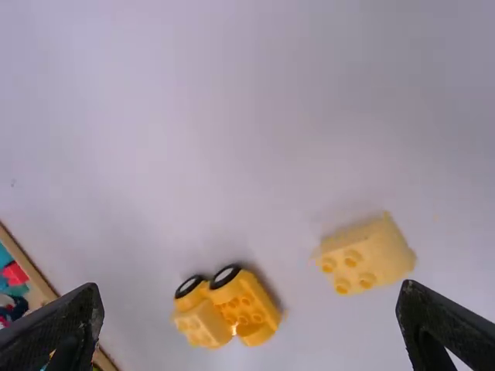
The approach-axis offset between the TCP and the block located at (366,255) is 0.064 m.
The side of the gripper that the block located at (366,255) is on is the right.
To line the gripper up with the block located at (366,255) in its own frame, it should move 0.064 m to the right and 0.033 m down.
